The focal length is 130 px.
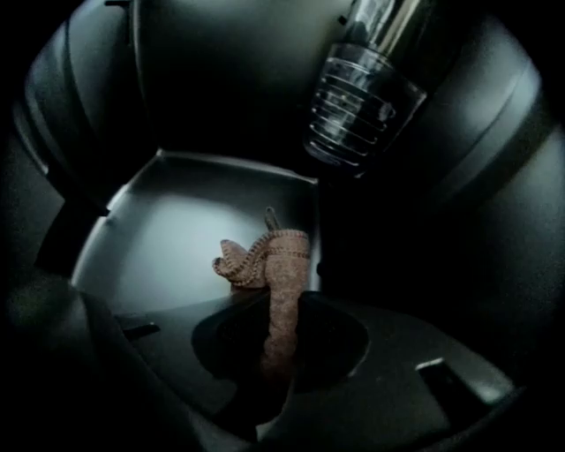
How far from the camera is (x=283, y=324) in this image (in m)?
0.084

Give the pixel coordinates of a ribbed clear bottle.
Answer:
(357, 110)

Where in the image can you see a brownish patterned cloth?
(265, 257)

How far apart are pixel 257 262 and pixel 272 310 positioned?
0.038 m

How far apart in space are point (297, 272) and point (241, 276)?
1.74 inches

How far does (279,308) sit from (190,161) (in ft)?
0.736

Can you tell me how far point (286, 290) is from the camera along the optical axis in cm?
8.9

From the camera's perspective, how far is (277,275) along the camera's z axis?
9.1 centimetres

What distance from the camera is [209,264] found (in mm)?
123

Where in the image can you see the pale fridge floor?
(167,238)

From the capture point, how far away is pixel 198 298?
0.108 meters

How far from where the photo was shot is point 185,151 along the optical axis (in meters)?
0.169

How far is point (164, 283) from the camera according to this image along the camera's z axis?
0.334 ft

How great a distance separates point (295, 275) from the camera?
0.092m

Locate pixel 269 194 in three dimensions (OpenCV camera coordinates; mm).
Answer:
(-18, -37, 168)

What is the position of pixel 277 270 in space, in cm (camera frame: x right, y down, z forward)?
(-0.4, 3.4, 9.2)
